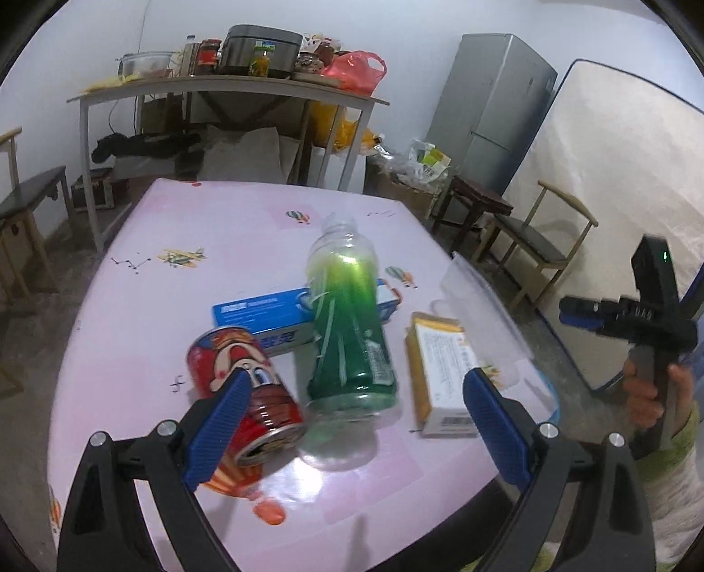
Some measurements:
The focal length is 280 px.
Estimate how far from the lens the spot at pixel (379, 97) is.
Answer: 1852mm
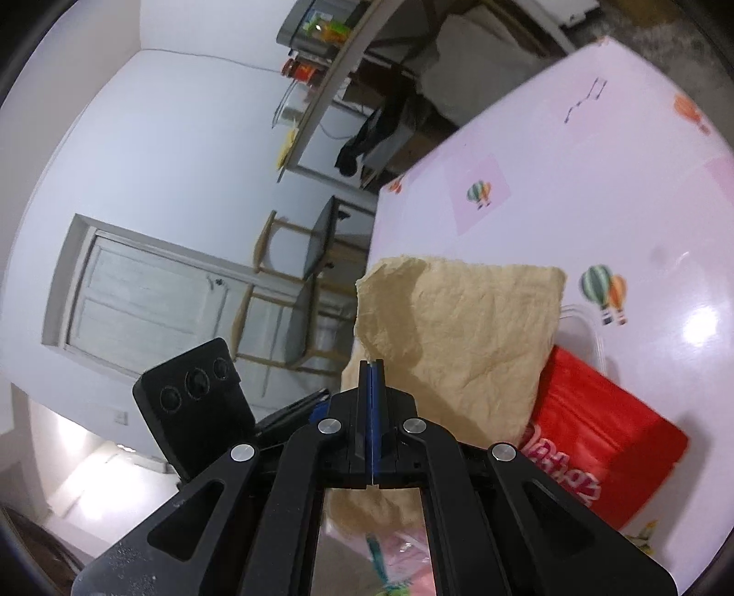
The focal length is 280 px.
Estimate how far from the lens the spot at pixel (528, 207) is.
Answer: 228mm
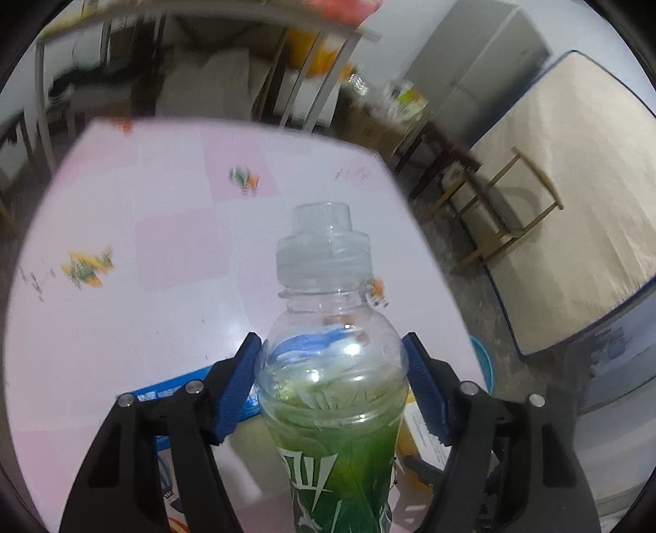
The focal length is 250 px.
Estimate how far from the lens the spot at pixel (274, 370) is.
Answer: 92mm
